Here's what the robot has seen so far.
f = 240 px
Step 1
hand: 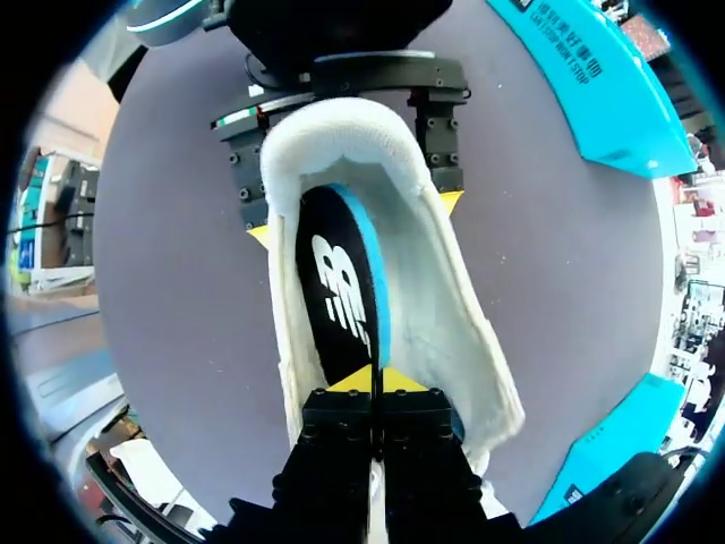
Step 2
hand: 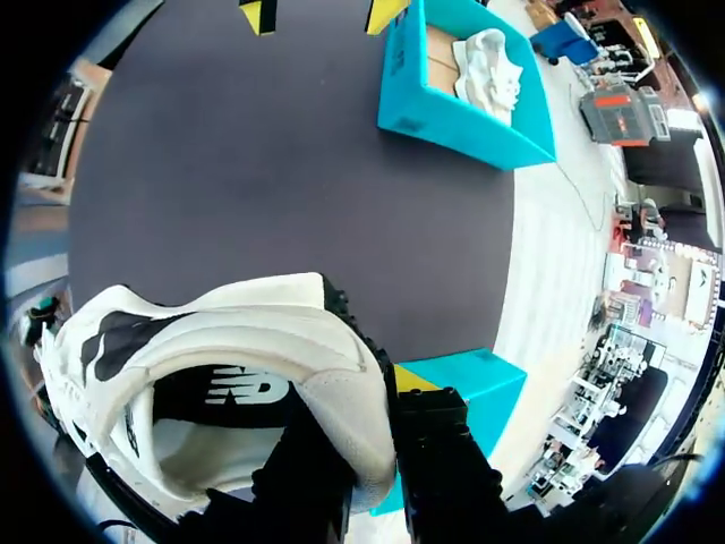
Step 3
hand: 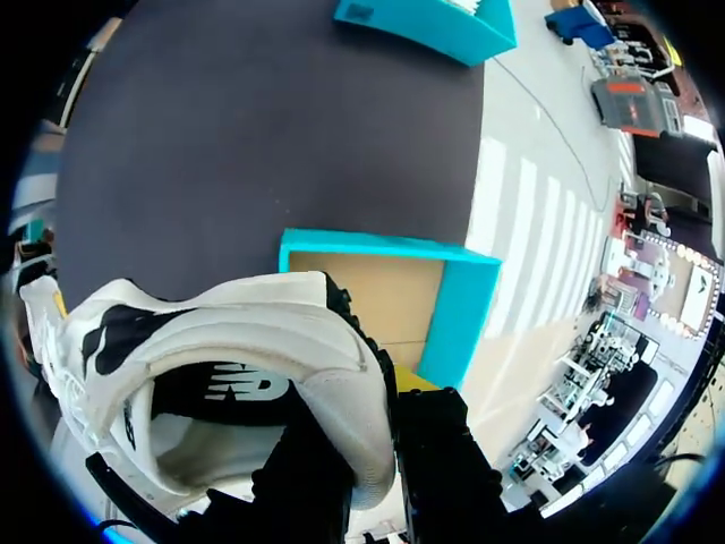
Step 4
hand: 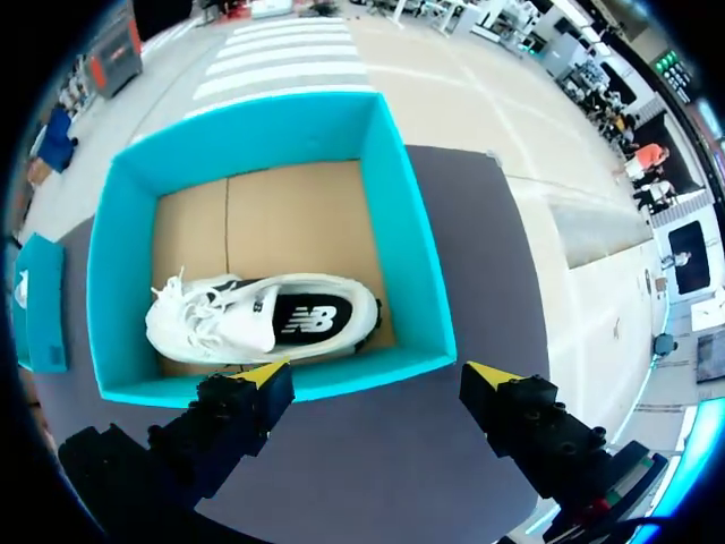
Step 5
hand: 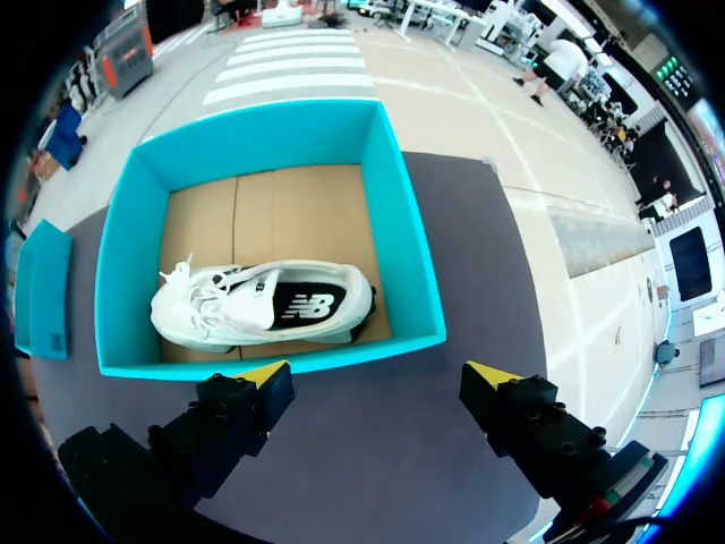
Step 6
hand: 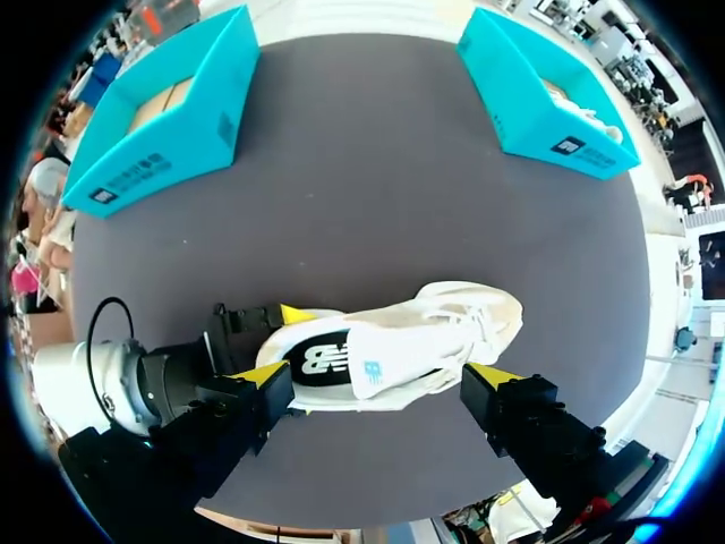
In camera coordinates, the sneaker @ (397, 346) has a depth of 18.4 centimetres.
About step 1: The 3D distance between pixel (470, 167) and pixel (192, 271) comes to 24.9 centimetres.
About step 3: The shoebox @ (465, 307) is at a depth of 39.3 centimetres.
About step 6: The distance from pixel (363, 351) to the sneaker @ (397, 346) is 2.7 centimetres.
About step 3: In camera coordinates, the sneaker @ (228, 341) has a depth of 7.0 centimetres.
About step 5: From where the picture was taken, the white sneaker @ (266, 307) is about 18.9 centimetres away.
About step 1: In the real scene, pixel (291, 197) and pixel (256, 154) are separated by 5.6 centimetres, point to point.
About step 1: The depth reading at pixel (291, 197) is 6.9 centimetres.
